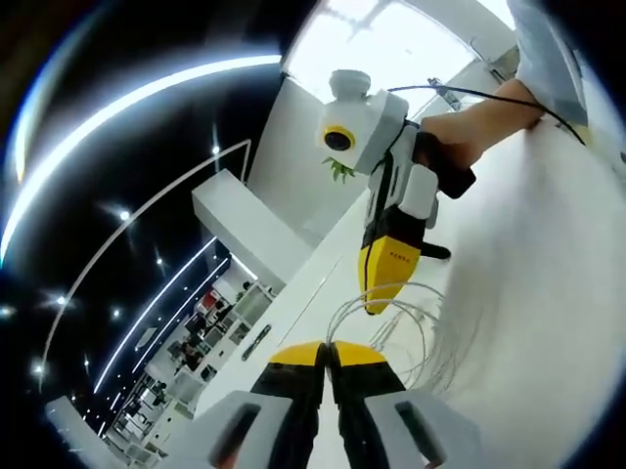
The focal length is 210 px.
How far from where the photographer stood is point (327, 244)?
3.076ft

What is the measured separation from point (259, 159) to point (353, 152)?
3608 millimetres

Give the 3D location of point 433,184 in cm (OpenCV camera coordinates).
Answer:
(6.9, -3.9, 11.3)

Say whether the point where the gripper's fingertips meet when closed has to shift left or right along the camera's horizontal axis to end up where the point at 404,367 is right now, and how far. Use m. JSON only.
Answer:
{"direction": "right", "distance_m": 0.064}

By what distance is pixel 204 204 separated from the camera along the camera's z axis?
2.66 meters

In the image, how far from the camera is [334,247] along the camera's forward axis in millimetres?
754

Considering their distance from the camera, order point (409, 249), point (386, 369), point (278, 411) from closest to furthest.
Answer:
point (278, 411) < point (386, 369) < point (409, 249)

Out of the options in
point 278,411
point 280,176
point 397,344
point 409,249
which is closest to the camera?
point 278,411

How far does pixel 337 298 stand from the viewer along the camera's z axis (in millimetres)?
354

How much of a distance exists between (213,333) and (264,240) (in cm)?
244.2

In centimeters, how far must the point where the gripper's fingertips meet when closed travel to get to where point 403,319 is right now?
9.6

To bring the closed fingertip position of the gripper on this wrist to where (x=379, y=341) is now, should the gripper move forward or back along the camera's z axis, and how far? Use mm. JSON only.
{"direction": "forward", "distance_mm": 55}

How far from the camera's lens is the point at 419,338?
0.14 metres

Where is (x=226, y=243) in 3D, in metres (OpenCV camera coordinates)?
(-1.581, -0.044, 3.118)

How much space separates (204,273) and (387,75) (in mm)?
5314

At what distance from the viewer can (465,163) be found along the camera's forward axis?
0.14 m

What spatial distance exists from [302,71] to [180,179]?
2.18m

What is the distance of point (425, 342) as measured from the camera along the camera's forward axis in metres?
0.13

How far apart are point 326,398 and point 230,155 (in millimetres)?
3649

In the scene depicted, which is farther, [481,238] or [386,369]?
[481,238]

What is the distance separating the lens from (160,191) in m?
2.09

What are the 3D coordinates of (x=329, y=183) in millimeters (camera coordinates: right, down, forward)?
(85, -912, 2882)

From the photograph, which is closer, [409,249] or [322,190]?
[409,249]

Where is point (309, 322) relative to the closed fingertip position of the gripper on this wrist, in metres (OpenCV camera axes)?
(-0.023, 0.093, 0.244)

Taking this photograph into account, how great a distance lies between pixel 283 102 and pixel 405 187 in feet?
9.71

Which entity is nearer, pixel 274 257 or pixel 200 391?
pixel 200 391

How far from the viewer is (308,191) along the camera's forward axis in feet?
10.49
